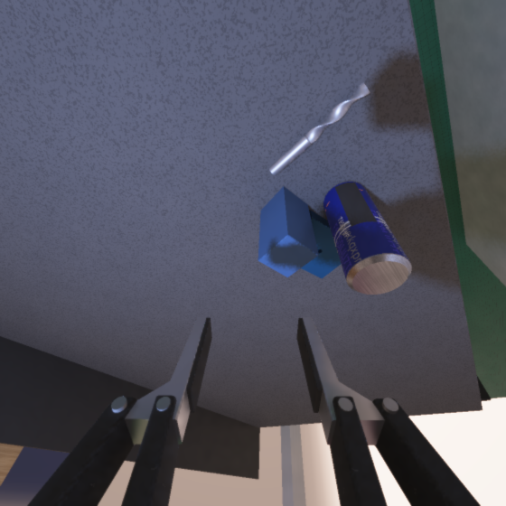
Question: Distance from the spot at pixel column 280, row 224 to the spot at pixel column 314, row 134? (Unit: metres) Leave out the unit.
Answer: 0.099

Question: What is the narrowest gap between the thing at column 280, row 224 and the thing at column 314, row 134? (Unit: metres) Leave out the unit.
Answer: 0.020

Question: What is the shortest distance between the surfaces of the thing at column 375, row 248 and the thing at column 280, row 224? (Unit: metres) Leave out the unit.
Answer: 0.019

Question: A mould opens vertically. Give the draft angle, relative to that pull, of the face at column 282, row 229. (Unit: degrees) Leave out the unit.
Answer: 0

